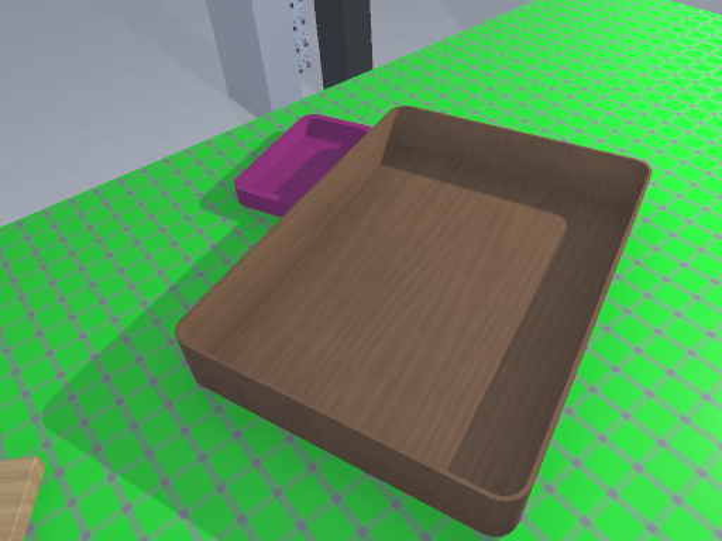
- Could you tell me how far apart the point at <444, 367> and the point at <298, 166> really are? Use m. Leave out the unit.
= 0.263
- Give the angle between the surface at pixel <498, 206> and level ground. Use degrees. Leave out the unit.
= 0
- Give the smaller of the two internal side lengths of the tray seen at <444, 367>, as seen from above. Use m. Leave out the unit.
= 0.225
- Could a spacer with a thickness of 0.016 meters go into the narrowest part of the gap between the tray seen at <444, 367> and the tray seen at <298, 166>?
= nope
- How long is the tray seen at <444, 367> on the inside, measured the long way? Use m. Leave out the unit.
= 0.309
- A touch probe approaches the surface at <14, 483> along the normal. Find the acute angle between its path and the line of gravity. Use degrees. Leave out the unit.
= 0
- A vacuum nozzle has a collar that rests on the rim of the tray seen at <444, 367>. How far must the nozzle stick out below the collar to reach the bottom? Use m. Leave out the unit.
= 0.043
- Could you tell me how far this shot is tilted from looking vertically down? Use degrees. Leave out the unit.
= 45
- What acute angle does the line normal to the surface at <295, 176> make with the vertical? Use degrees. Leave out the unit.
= 0
